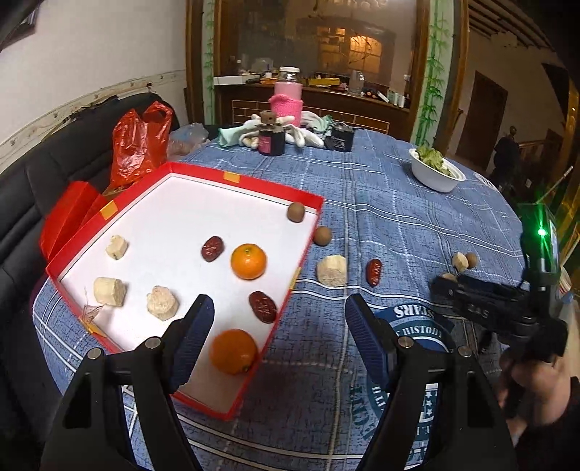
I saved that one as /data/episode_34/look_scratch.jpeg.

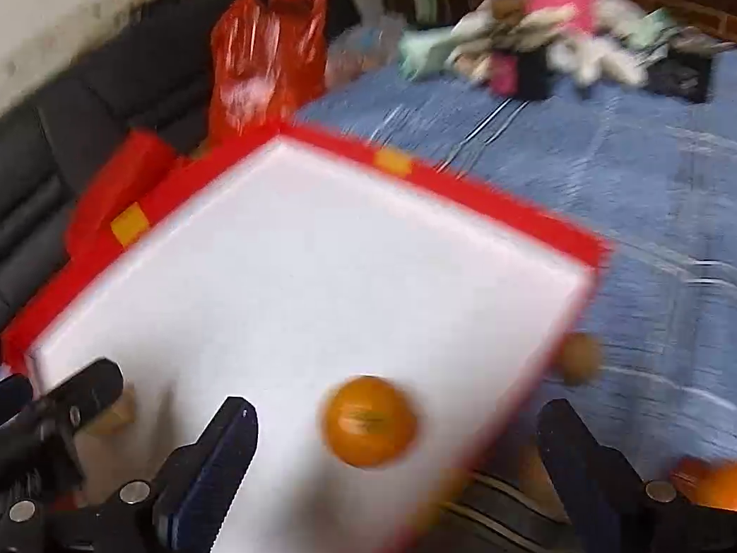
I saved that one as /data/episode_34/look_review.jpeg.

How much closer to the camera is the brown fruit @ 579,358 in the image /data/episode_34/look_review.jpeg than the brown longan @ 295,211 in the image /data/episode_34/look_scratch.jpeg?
108 mm.
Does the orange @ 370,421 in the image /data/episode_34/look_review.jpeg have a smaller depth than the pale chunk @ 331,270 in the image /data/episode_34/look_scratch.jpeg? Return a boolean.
True
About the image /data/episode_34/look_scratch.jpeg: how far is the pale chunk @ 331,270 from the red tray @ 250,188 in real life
About 168 mm.
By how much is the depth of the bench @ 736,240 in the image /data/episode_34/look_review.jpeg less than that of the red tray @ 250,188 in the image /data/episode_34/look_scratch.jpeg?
106 mm.
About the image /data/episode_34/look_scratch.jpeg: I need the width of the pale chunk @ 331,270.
About 29 mm.
